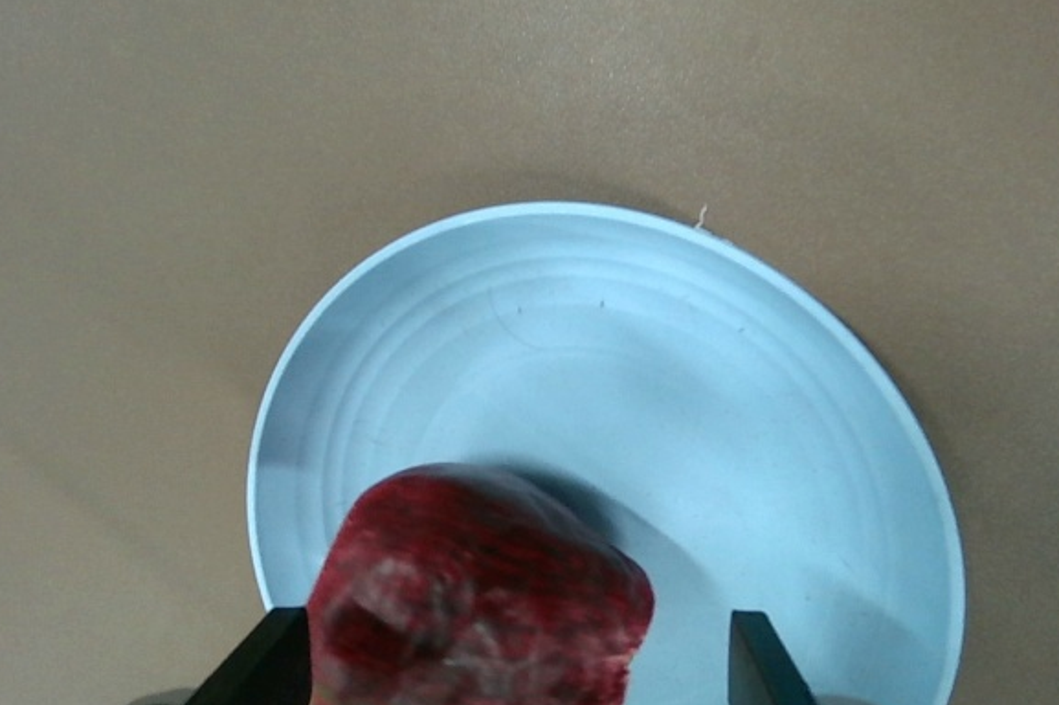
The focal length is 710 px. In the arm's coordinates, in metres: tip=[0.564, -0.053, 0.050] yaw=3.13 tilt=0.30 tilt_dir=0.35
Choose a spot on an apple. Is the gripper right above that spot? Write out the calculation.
Apple: pixel (481, 610)
Going straight down, the gripper lands at: (519, 651)
Offset right in the image ≈ -0.001 m
Offset up in the image ≈ 0.019 m
Image right, in the arm's axes = (cos(yaw), sin(yaw)) = (cos(3.13), sin(3.13)) = (-1.000, 0.012)
Image up, in the arm's axes = (-sin(yaw), cos(yaw)) = (-0.012, -1.000)
Move = offset right * image right + offset up * image up = -0.001 * (-1.000, 0.012) + 0.019 * (-0.012, -1.000) = (0.001, -0.019) m
New position = tip + move = (0.564, -0.053) + (0.001, -0.019) = (0.565, -0.072) m
Distance to move = sqrt(0.001^2 + (-0.019)^2) = 0.019 m
Lined up (within 0.02 m)? 0.019 < 0.02, so yes
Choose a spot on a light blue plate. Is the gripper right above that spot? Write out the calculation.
Light blue plate: pixel (777, 430)
Going straight down, the gripper lands at: (519, 651)
Offset right in the image ≈ 0.055 m
Offset up in the image ≈ 0.045 m
Image right, in the arm's axes = (cos(yaw), sin(yaw)) = (cos(3.13), sin(3.13)) = (-1.000, 0.012)
Image up, in the arm's axes = (-sin(yaw), cos(yaw)) = (-0.012, -1.000)
Move = offset right * image right + offset up * image up = 0.055 * (-1.000, 0.012) + 0.045 * (-0.012, -1.000) = (-0.056, -0.044) m
New position = tip + move = (0.564, -0.053) + (-0.056, -0.044) = (0.508, -0.097) m
Distance to move = sqrt((-0.056)^2 + (-0.044)^2) = 0.071 m
Lined up (within 0.02 m)? 0.071 >= 0.02, so no
